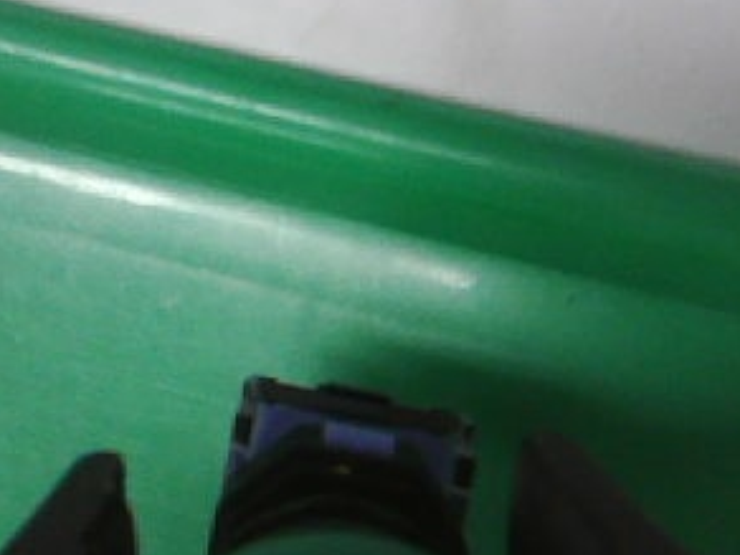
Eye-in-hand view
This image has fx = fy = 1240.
### In this picture, how far from the camera is pixel [74, 411]?
Roughly 0.206 m

### Can you tell how far pixel [688, 117] is from the camera?
Roughly 0.187 m

### Work out whether pixel [373, 348] or pixel [533, 153] is the more distant one.
Pixel [373, 348]

### Estimate the distance from the camera to pixel [434, 198].
Roughly 0.175 m

### Has pixel [383, 6] got more than 0.14 m of space between it and the camera?
Yes

### What depth does the camera see pixel [26, 191] at?
Roughly 0.202 m

### What distance separates pixel [383, 6] from pixel [373, 348]?
Roughly 0.054 m

### Pixel [688, 117] is how far from pixel [434, 198]?
Roughly 0.042 m

